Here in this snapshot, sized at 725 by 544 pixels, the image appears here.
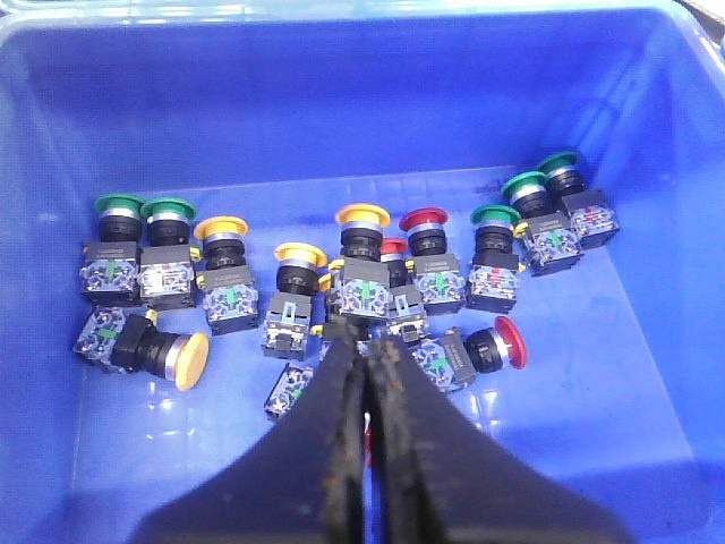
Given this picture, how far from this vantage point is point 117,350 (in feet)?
1.148

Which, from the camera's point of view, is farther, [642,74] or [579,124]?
[579,124]

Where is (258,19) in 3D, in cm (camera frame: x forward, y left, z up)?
(32.2, 6.0, 13.1)

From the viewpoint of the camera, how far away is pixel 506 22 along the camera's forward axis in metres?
0.347

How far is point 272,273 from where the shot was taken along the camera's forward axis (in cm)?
41.6

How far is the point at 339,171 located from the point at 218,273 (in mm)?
135

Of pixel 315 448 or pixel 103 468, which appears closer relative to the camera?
pixel 315 448

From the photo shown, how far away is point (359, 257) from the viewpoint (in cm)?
36.8

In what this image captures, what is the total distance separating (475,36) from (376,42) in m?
0.063

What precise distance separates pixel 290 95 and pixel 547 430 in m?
0.283

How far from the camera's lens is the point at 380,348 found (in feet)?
0.365

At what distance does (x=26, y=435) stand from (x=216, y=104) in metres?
0.223

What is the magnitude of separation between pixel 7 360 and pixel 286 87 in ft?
0.732

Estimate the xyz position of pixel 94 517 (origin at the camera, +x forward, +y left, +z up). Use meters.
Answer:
(0.329, 0.158, -0.159)

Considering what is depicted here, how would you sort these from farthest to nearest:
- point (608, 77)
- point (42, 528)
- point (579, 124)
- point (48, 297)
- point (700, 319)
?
point (579, 124) > point (608, 77) > point (700, 319) > point (48, 297) > point (42, 528)

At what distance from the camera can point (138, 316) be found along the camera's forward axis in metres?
0.362

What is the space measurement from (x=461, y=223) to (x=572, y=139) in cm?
11.4

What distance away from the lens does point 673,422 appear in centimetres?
38.4

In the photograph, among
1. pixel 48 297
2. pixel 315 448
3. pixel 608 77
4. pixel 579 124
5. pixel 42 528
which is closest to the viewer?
pixel 315 448

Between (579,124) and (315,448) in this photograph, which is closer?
(315,448)

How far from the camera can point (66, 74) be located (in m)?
0.332

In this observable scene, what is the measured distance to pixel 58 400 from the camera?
12.92 inches

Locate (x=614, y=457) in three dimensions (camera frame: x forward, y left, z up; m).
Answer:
(0.369, -0.165, -0.139)
